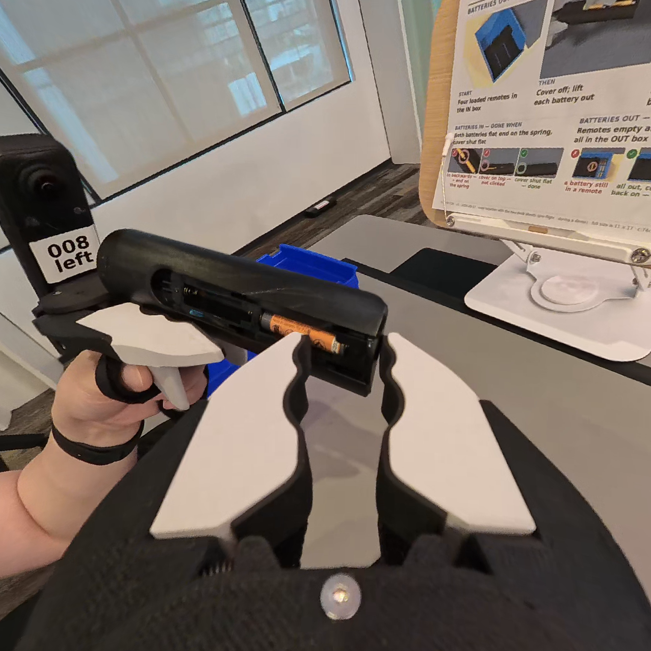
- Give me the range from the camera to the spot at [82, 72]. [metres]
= 2.292
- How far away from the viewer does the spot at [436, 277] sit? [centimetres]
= 57.8
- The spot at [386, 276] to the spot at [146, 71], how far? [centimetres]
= 266.3
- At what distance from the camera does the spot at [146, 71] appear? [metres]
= 2.444
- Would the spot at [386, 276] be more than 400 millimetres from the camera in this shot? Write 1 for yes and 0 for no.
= 1
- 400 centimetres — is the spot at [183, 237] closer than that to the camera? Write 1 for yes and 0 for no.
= 1
